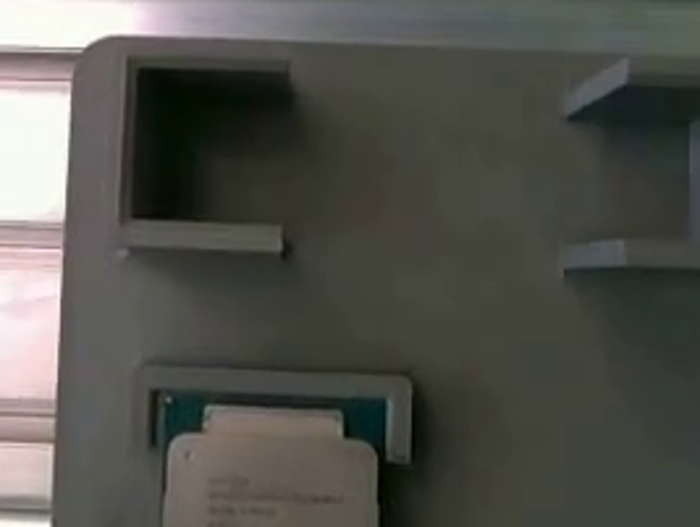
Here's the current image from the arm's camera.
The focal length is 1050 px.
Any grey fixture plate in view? Yes
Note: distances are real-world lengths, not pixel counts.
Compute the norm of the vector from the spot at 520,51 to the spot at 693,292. 6.4 cm
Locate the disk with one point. No disk visible
